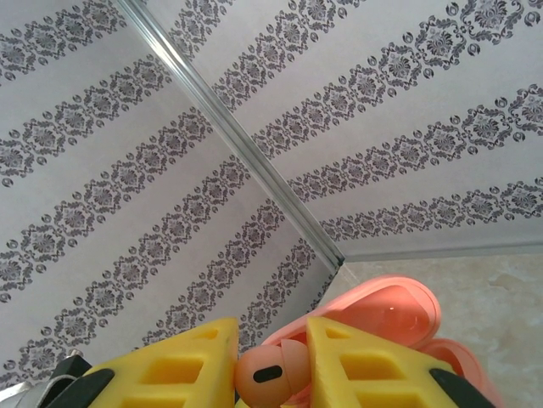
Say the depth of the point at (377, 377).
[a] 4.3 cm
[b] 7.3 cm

b

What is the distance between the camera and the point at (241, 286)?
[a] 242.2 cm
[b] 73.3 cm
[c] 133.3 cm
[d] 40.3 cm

b

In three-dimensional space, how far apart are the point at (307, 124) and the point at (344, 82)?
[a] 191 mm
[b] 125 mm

b

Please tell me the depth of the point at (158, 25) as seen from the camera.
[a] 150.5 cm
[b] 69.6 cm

b

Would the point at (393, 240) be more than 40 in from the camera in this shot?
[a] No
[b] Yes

a

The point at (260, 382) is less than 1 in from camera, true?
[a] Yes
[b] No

b

